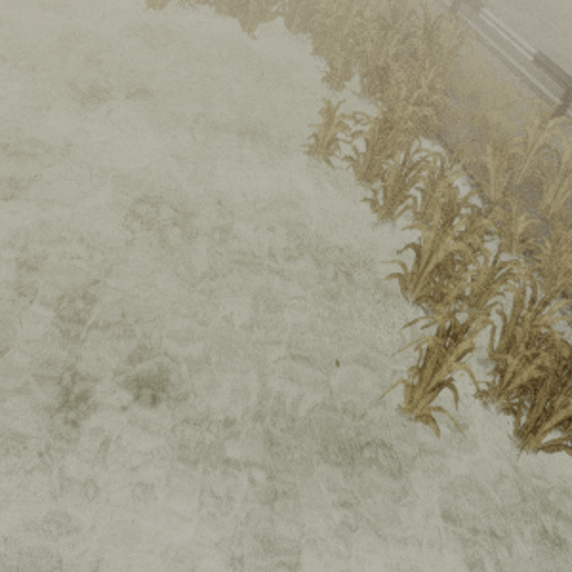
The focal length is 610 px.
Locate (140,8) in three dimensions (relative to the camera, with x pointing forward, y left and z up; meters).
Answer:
(11.94, 2.94, 5.64)

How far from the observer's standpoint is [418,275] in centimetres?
732

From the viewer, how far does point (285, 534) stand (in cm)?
560

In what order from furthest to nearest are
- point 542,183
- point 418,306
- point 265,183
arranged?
point 542,183 > point 265,183 > point 418,306

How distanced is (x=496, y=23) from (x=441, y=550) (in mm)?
12147

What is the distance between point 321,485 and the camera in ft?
19.6

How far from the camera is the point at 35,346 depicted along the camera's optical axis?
20.6ft

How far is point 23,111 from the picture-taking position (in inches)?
344

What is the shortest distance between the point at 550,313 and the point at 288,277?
122 inches

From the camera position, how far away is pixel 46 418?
584 cm

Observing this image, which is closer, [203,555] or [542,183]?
[203,555]

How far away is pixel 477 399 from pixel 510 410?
62cm

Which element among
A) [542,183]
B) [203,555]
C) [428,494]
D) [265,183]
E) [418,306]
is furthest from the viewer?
[542,183]

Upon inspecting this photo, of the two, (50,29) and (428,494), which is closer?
(428,494)

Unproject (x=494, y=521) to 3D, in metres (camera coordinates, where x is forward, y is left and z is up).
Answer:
(6.10, -2.01, -2.16)

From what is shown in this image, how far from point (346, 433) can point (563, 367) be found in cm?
232

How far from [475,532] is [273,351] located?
260 centimetres

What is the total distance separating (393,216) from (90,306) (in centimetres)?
452

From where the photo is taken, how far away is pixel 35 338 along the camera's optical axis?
6345 mm

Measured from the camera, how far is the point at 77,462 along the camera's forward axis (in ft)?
18.5

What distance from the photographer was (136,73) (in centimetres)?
1017

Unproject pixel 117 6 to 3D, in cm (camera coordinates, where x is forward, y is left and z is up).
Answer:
(1174, 334, 557)
